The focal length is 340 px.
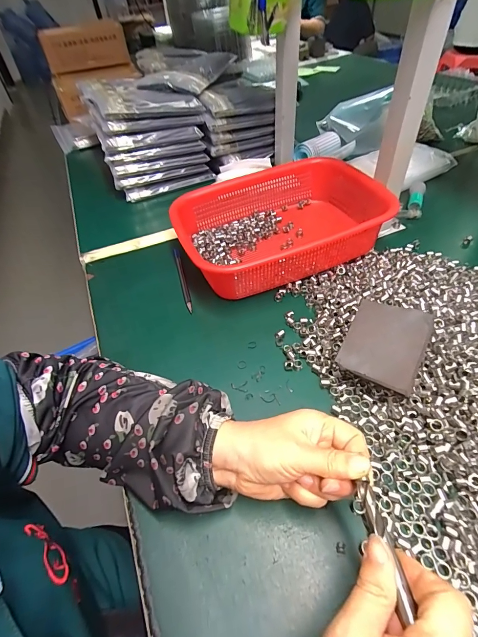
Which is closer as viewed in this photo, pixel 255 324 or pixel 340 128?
pixel 255 324

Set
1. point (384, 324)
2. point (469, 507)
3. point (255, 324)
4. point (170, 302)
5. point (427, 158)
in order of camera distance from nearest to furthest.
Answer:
point (469, 507) < point (384, 324) < point (255, 324) < point (170, 302) < point (427, 158)

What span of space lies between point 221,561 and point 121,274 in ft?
1.312

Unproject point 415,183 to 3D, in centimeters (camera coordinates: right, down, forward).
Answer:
(31.8, -24.3, 60.5)

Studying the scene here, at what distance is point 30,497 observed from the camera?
289 millimetres

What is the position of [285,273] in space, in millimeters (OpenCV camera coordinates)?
(62, -60, 449)

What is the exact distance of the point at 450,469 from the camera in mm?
282

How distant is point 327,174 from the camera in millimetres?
541

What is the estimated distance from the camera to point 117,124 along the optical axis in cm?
60.7

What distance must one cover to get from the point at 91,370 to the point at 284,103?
1.986 ft

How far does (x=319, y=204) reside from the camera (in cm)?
57.4

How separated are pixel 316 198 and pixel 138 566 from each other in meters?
0.549

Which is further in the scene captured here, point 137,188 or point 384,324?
point 137,188

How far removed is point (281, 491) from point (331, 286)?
262 mm

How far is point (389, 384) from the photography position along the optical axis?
11.84 inches

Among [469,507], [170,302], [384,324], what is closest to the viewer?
[469,507]

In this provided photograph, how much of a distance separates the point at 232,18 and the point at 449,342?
0.589 meters

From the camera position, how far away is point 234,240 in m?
0.517

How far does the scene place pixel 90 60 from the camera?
4.117 ft

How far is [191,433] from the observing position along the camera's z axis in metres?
0.249

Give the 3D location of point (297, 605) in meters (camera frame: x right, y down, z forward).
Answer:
(0.042, 0.203, 0.236)

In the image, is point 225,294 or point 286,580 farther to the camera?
point 225,294

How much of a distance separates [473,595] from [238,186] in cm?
52.7
